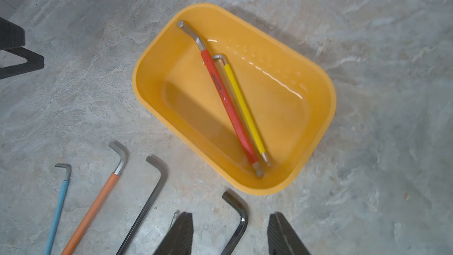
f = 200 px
Prompt: pointing line of jaws within 2 cm of the red hex key located at (227,105)
True or false?
Response: false

Prompt: What's the forward offset of the red hex key located at (227,105) from the fingertips along the tool axis in centimetres?
Response: about 20.3 cm

